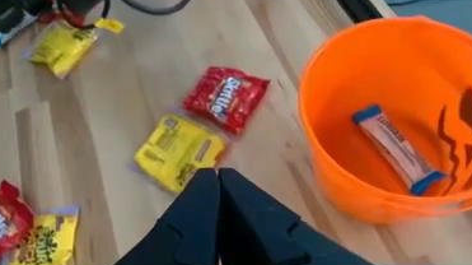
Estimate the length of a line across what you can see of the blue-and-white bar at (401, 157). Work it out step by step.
Real size ≈ 8.7 cm
Opposite edges: (356, 111), (429, 186)
Size in the image = √((429 − 356)² + (186 − 111)²) = 105 px
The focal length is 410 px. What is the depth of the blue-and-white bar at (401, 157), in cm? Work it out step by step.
Distance = focal length × real size ÷ size in the image = 410 × 8.7 ÷ 105 = 34.0 cm
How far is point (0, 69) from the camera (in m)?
0.539
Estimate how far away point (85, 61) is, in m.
0.516
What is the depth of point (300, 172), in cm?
39.1
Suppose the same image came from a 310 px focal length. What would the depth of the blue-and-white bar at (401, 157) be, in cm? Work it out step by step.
Distance = focal length × real size ÷ size in the image = 310 × 8.7 ÷ 105 = 25.7 cm
